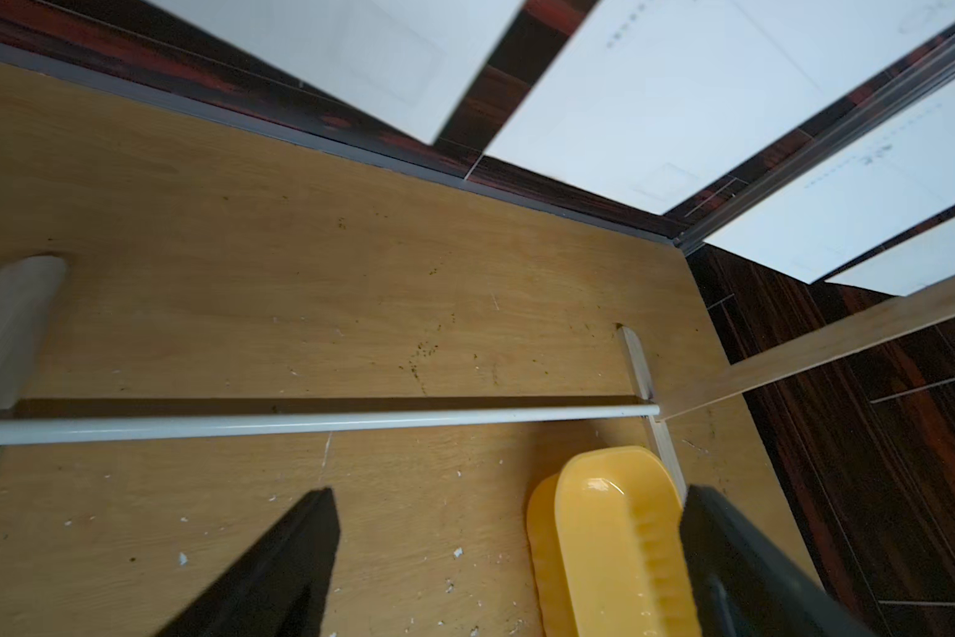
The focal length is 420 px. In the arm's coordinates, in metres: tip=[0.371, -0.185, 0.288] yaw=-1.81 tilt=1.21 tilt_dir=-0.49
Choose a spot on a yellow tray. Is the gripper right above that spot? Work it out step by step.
Yellow tray: at (605, 510)
Where the gripper would land: (277, 583)
Offset right in the picture ≈ 0.297 m
Offset up in the picture ≈ 0.068 m
Picture right, in the arm's axes = (cos(yaw), sin(yaw)) = (cos(-1.81), sin(-1.81)) = (-0.237, -0.972)
Picture up, in the arm's axes = (-sin(yaw), cos(yaw)) = (0.972, -0.237)
Move = offset right · picture right + offset up · picture up = 0.297 · (-0.237, -0.972) + 0.068 · (0.972, -0.237) = (-0.004, -0.305) m
Target = tip + move = (0.371, -0.185) + (-0.004, -0.305) = (0.367, -0.490) m
Distance to move = √((-0.004)² + (-0.305)²) = 0.305 m
Lined up (within 0.02 m)? 0.305 ≥ 0.02, so no
